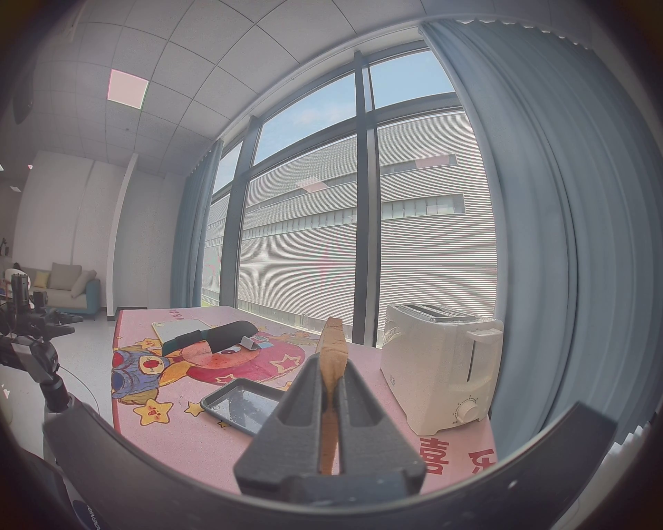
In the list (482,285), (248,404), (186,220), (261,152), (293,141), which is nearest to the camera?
(248,404)

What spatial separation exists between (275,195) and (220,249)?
955 mm

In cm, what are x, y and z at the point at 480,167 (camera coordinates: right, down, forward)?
(66.5, -43.5, 60.0)

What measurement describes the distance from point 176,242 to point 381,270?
3458 millimetres

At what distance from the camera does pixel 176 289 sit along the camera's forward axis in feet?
7.231

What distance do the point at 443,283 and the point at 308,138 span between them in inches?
53.44

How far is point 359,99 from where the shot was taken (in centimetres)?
90.0

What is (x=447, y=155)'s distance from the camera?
0.689 meters

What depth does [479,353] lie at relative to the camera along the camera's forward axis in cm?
17.8

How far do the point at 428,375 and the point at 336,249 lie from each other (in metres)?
0.864

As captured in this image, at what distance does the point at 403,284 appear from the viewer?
0.793 meters

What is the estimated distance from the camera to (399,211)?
823 mm

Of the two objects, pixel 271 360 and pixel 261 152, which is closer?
pixel 271 360

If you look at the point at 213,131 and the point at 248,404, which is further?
the point at 213,131

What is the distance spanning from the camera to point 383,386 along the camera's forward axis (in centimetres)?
28.8

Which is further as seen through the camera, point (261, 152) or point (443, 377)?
point (261, 152)

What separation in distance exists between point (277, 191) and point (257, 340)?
1.249 m

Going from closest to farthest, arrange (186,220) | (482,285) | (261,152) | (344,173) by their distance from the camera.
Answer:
(482,285) → (344,173) → (261,152) → (186,220)

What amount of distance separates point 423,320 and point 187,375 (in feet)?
1.399

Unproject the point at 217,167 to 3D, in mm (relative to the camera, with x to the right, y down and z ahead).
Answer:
(-1622, -1367, 2075)

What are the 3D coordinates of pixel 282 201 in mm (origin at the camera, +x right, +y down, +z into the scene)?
(-387, -497, 1345)

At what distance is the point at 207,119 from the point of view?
1653 mm

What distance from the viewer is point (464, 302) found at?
633 mm
